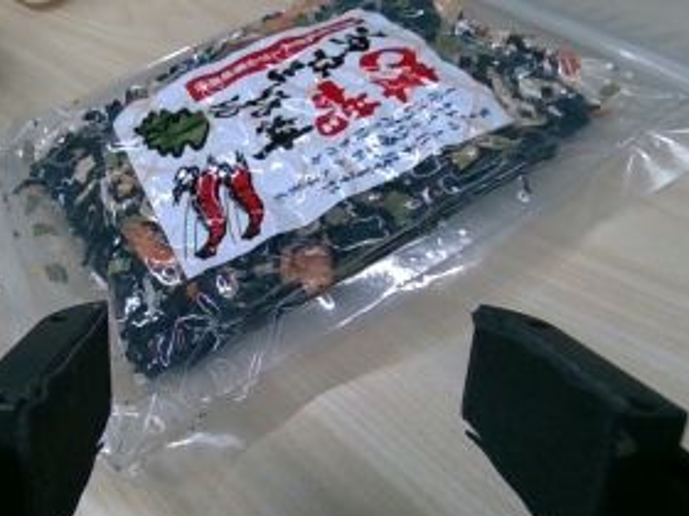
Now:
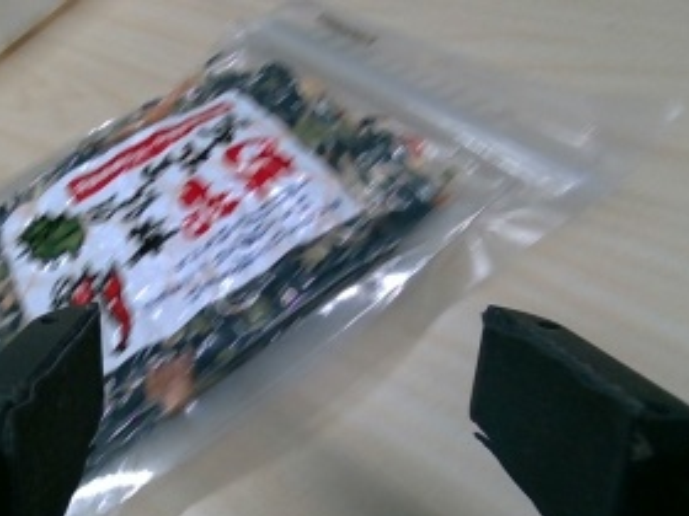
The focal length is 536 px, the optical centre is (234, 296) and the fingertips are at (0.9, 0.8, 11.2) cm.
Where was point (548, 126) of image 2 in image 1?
out of view
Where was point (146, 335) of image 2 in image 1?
[279, 223]
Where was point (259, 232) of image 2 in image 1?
[402, 133]
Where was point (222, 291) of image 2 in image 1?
[363, 185]
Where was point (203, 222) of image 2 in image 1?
[339, 121]
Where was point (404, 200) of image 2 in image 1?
[561, 111]
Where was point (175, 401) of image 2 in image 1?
[313, 286]
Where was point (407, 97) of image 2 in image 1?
[556, 18]
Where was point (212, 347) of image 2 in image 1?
[351, 238]
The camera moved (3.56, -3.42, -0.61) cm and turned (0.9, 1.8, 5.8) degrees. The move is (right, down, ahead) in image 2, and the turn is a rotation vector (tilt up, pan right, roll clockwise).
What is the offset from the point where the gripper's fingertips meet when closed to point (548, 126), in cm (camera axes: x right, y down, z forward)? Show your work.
In image 1: out of view, so can't triangulate
Estimated depth ≈ 19.3 cm
Right of the camera ≈ 11.5 cm
Down from the camera ≈ -6.2 cm
Offset = (right, down, depth) − fingertips = (11.5, -6.2, 19.3) − (0.9, 0.8, 11.2) = (10.6, -7.0, 8.1) cm
Between the fingers? no
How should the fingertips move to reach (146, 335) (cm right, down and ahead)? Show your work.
In image 1: (279, 223)
Lens distortion: small
Without the rotation = (279, 223) rotated by (-0.9, -1.8, -5.8) degrees = (255, 228)
Parallax in x = 255 − 146 = 109 px
Pixels from centre = 255 − 234 = 21 px
Depth = (focal length × move right − pixels from centre × move ahead) / parallax = (536 × 3.56 − 21 × (-0.61)) / 109 = (1908.16 − (-12.81)) / 109 = 1920.97 / 109 = 17.6 cm
Right of the camera = (x − centre x) × depth / focal length = (146 − 234) × 17.6 / 536 = -2.9 cm
Down from the camera = (y − centre y) × depth / focal length = (335 − 296) × 17.6 / 536 = 1.3 cm
Offset = (right, down, depth) − fingertips = (-2.9, 1.3, 17.6) − (0.9, 0.8, 11.2) = (-3.8, 0.5, 6.4) cm
Between the fingers? no
